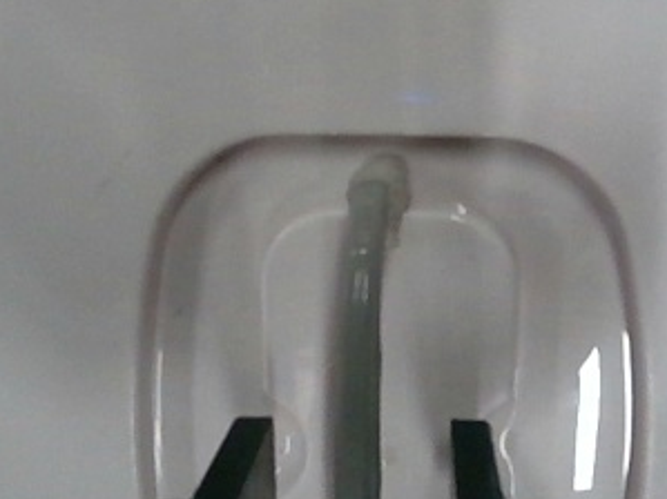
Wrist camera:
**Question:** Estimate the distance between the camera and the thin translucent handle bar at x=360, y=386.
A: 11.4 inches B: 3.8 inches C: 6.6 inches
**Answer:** C

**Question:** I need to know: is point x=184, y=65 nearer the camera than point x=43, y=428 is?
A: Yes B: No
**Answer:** A

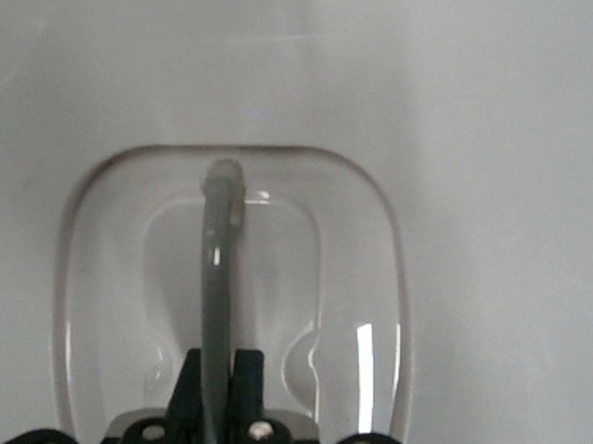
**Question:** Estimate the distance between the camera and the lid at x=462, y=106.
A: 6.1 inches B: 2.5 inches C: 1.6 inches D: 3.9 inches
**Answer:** A

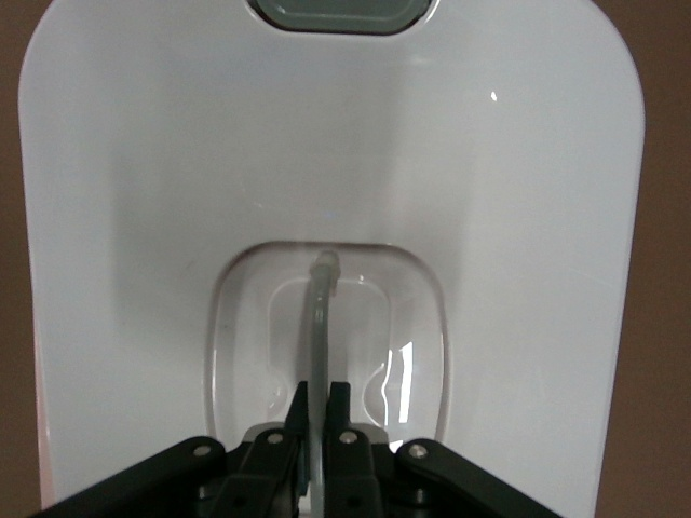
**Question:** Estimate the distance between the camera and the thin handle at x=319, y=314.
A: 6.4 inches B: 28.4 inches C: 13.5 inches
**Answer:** A

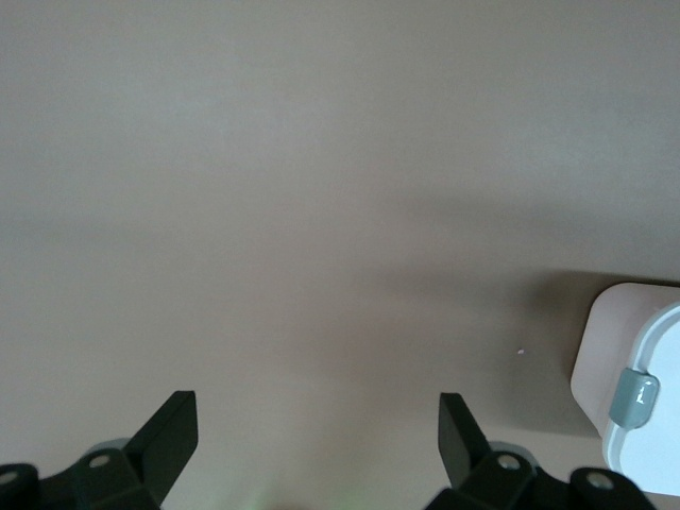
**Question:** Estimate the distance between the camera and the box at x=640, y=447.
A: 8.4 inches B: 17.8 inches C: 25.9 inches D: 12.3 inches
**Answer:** B

